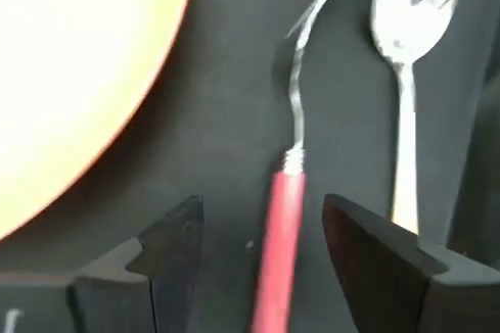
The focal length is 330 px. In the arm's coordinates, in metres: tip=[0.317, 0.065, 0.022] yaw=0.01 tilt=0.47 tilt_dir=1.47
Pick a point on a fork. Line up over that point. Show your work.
Fork: at (282, 220)
Spot straight below the gripper: (251, 202)
Offset right in the image: about 0.011 m
Offset up in the image: about -0.006 m
Image right, in the arm's axes = (cos(yaw), sin(yaw)) = (cos(0.01), sin(0.01)) = (1.000, 0.010)
Image up, in the arm's axes = (-sin(yaw), cos(yaw)) = (-0.010, 1.000)
Move = offset right * image right + offset up * image up = 0.011 * (1.000, 0.010) + (-0.006) * (-0.010, 1.000) = (0.011, -0.006) m
Goal = tip + move = (0.317, 0.065) + (0.011, -0.006) = (0.328, 0.059) m
Length of the move = sqrt(0.011^2 + (-0.006)^2) = 0.013 m
Lined up before the move (within 0.02 m)? 0.013 < 0.02, so yes
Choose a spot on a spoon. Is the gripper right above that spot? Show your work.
Spoon: at (402, 48)
Spot straight below the gripper: (251, 202)
Offset right in the image: about 0.067 m
Offset up in the image: about 0.068 m
Image right, in the arm's axes = (cos(yaw), sin(yaw)) = (cos(0.01), sin(0.01)) = (1.000, 0.010)
Image up, in the arm's axes = (-sin(yaw), cos(yaw)) = (-0.010, 1.000)
Move = offset right * image right + offset up * image up = 0.067 * (1.000, 0.010) + 0.068 * (-0.010, 1.000) = (0.066, 0.069) m
Goal = tip + move = (0.317, 0.065) + (0.066, 0.069) = (0.383, 0.134) m
Length of the move = sqrt(0.066^2 + 0.069^2) = 0.095 m
Lined up (within 0.02 m)? 0.095 >= 0.02, so no
